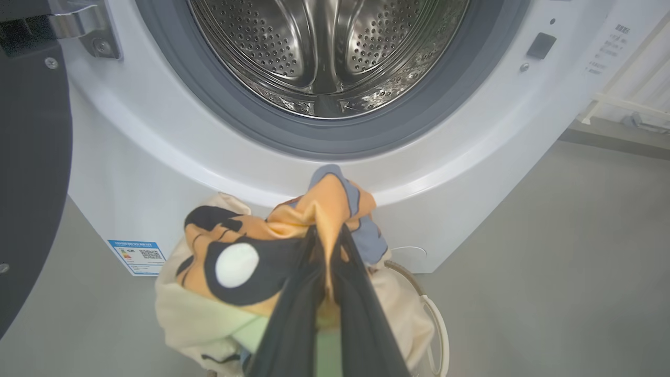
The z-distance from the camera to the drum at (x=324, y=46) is 490 millimetres.
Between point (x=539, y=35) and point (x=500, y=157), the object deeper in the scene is point (x=500, y=157).
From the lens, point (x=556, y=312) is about 544 millimetres away.
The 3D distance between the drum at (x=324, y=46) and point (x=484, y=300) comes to 603 millimetres.
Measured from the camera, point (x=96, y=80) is 206 millimetres away.
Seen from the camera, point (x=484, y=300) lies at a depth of 534 millimetres.
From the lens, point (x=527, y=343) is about 483 millimetres away.
